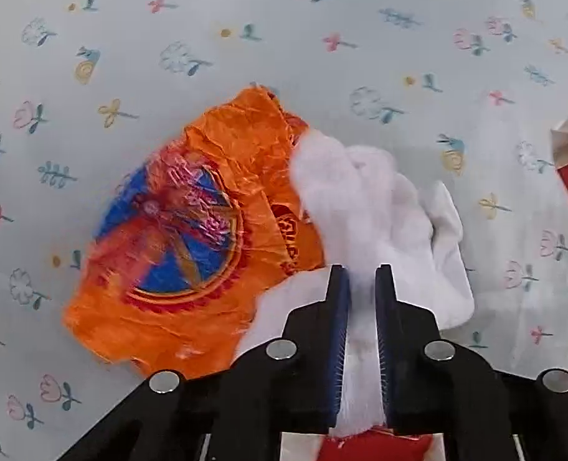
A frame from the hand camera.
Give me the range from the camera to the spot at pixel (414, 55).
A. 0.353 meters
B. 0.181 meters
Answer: B. 0.181 meters
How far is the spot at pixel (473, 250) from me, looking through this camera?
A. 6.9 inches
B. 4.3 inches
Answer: A. 6.9 inches
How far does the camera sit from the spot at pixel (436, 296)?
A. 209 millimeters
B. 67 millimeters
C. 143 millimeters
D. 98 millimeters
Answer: C. 143 millimeters
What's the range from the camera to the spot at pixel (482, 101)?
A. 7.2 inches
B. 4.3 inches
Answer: A. 7.2 inches
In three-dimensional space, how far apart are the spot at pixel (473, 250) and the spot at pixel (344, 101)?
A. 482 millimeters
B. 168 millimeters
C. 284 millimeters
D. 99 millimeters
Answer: D. 99 millimeters
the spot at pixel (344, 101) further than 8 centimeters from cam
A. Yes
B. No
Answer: A. Yes
